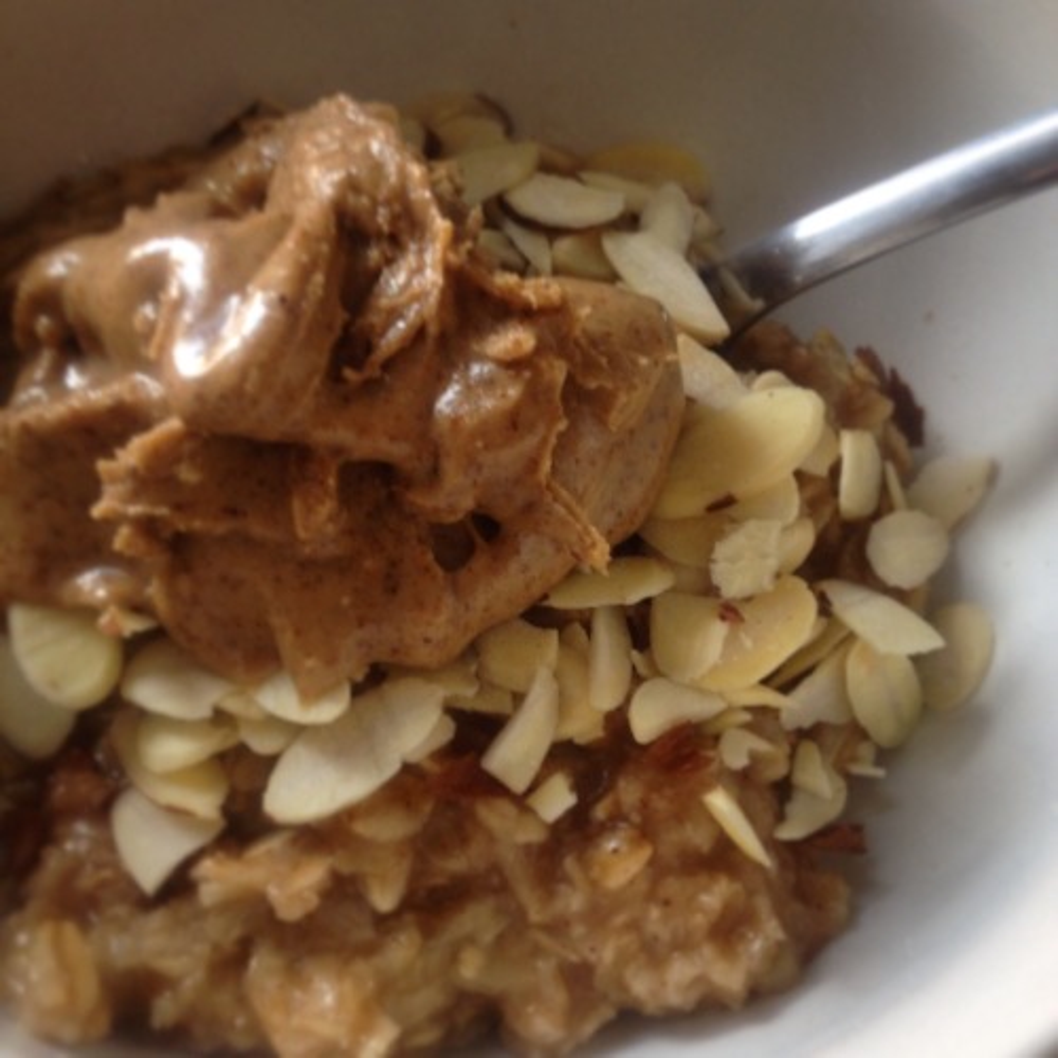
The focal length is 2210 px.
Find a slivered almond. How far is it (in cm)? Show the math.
Location: (352, 752)
Endpoints: (267, 813), (441, 688)
Size in pixels = √((441 - 267)² + (813 - 688)²) = 214 px
Actual size ≈ 2.0 cm
Depth = focal length × actual size / size in pixels = 2210 × 2.0 / 214 = 20.7 cm
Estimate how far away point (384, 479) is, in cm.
20.4
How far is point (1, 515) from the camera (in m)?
0.203
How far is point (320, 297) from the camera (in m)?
0.194
